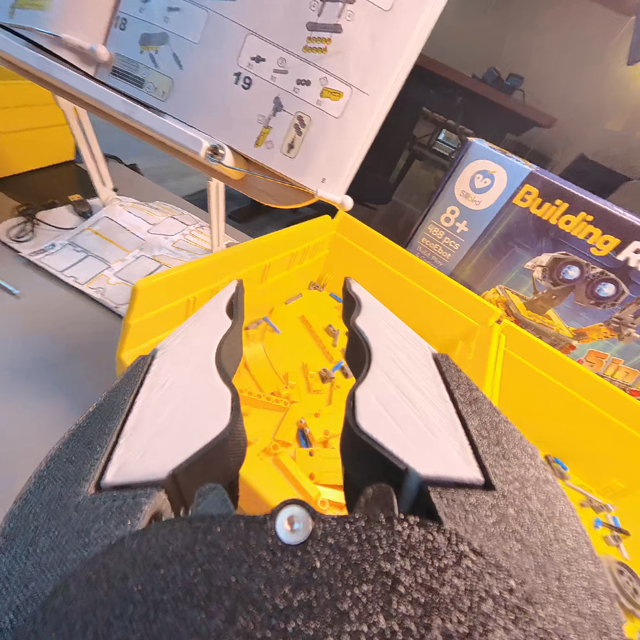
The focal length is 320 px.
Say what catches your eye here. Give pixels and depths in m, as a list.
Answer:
- yellow bin [170, 305]: 0.207 m
- instruction booklet [245, 12]: 0.186 m
- printed mat [112, 246]: 0.321 m
- kit box [558, 263]: 0.321 m

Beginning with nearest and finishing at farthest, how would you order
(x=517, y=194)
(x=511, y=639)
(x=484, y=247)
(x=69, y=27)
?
(x=511, y=639) < (x=69, y=27) < (x=517, y=194) < (x=484, y=247)

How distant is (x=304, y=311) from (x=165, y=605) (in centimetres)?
34.6

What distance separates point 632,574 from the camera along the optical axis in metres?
0.287

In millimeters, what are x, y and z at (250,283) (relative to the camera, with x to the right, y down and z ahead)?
(-65, -33, 290)

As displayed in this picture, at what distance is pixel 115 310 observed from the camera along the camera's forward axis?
276mm

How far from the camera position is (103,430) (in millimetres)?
68

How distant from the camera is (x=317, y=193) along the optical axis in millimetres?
205

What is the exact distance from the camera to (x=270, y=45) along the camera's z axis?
0.189 meters

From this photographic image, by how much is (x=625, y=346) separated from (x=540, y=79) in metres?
3.514

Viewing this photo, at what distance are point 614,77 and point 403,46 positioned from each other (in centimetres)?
371.2

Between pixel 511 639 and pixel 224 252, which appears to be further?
pixel 224 252

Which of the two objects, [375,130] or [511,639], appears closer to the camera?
[511,639]

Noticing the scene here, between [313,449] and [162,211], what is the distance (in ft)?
1.062

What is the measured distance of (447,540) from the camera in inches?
2.04

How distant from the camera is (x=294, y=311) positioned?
377mm

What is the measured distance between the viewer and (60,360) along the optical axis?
0.765 ft

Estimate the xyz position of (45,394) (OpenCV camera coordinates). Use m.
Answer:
(-0.192, 0.052, 0.213)
